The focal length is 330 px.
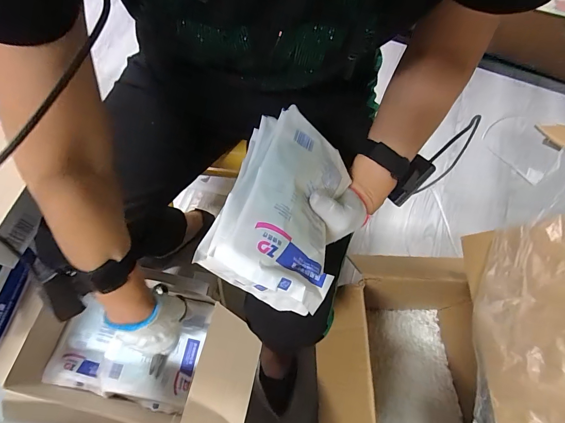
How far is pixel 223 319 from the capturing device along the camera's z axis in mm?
513

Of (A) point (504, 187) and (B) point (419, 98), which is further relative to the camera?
(A) point (504, 187)

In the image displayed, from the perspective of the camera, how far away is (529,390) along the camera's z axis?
41.2 cm

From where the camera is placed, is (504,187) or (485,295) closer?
(485,295)

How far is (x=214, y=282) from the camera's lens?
2.966 feet

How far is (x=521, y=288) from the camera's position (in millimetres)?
444

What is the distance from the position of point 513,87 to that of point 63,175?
4.900 feet

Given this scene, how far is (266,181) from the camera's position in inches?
11.81

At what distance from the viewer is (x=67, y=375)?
1.919ft

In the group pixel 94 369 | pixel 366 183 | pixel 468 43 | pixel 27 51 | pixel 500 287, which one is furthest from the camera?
pixel 94 369

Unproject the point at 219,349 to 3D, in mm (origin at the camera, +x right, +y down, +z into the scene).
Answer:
(-93, 206, 494)

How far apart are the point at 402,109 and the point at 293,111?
13.3 cm

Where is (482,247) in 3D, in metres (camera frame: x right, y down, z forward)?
(0.298, 0.054, 0.493)

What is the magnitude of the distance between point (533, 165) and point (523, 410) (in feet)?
3.130

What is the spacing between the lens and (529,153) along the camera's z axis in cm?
112.9

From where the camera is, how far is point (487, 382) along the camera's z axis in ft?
1.484

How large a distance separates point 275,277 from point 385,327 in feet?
2.143

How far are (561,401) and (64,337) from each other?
29.54 inches

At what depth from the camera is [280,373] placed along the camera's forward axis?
0.792 meters

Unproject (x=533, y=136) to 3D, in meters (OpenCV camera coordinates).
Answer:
(0.877, -0.263, 1.157)

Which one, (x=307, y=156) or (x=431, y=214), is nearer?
(x=307, y=156)

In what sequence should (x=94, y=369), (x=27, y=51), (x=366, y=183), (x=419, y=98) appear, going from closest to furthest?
(x=27, y=51), (x=419, y=98), (x=366, y=183), (x=94, y=369)

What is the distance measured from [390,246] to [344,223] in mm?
680
